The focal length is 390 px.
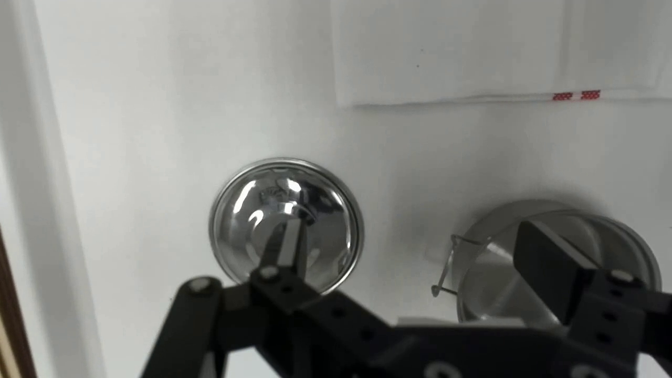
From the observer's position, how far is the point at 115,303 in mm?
253

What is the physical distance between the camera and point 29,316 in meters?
0.23

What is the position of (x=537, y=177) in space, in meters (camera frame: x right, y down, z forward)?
(0.113, -0.008, 0.217)

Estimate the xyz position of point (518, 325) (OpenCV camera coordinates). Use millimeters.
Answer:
(46, 34, 98)

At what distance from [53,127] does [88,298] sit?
0.11m

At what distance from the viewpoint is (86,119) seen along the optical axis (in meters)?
0.22

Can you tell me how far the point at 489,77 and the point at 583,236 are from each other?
0.335ft

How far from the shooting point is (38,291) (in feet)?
0.75

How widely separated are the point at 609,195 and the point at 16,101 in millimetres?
335

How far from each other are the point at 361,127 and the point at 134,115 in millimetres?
129

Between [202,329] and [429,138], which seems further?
[429,138]

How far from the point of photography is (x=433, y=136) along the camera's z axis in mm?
214

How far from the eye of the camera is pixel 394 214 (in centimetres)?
22.8

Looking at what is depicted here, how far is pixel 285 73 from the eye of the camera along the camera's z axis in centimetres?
20.8

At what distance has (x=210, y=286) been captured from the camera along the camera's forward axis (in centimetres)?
10.8

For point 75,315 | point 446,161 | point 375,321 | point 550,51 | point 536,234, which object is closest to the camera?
point 375,321

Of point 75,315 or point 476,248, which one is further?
point 75,315

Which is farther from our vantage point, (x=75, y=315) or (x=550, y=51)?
(x=75, y=315)

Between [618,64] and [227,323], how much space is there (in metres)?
0.21

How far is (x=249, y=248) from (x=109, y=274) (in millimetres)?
95

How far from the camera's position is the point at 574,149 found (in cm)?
21.2

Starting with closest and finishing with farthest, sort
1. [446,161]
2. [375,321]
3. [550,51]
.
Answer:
[375,321] < [550,51] < [446,161]

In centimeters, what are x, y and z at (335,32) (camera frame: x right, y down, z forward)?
(-0.1, -8.1, 19.8)
